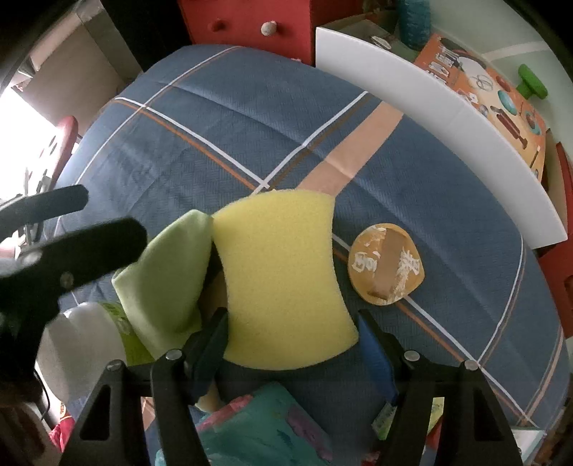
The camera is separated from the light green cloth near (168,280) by 10.5 centimetres.
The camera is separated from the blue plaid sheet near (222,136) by 16.1 centimetres.
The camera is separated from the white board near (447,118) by 15.7 centimetres.
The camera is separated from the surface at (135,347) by 10.2 centimetres.
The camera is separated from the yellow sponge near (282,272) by 11.1 centimetres.
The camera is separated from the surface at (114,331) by 9.1 centimetres.
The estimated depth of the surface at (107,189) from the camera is 15.7 centimetres.
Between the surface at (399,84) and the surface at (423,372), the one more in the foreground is the surface at (423,372).
